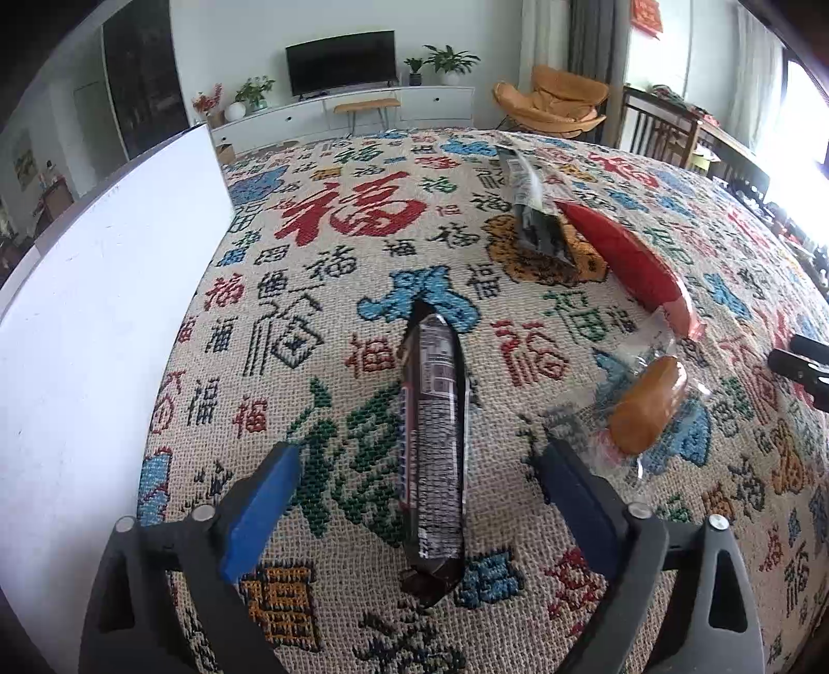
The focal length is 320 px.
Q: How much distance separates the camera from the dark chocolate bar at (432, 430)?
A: Around 10.0 cm
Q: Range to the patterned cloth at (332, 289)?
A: Around 17.0 cm
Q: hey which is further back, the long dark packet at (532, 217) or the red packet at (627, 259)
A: The long dark packet
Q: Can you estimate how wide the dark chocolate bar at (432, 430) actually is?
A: Around 1.9 cm
